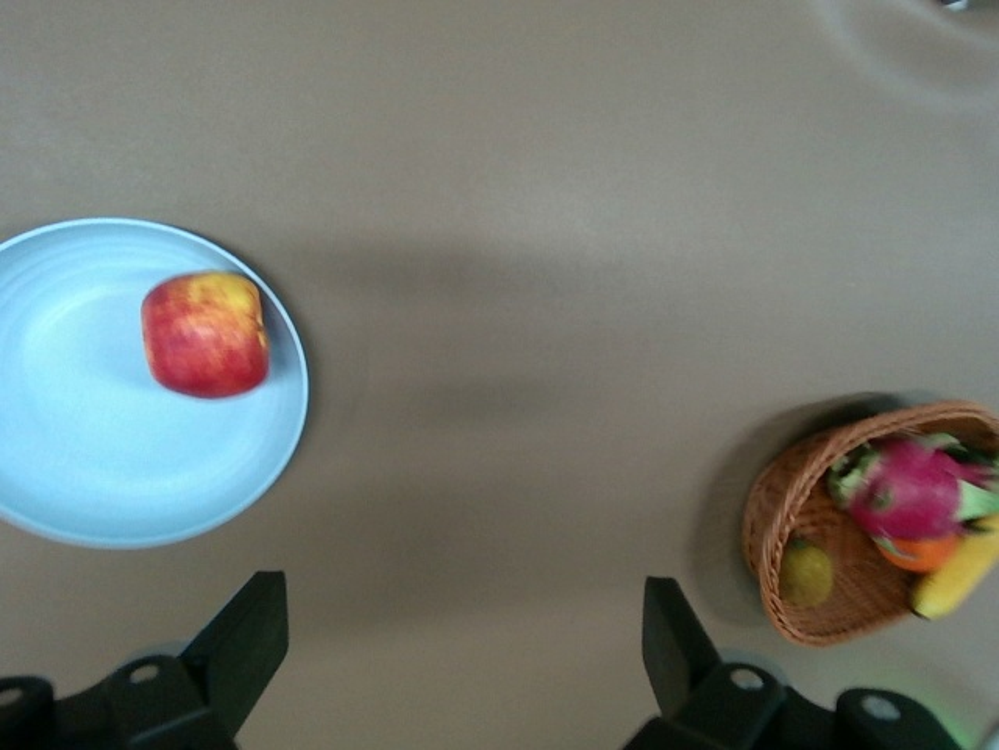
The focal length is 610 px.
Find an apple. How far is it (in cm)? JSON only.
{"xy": [205, 335], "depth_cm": 32.5}
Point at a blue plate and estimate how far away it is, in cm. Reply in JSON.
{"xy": [94, 469], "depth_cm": 37.4}
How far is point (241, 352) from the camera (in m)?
0.338
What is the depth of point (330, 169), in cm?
39.2
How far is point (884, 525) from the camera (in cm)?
55.4
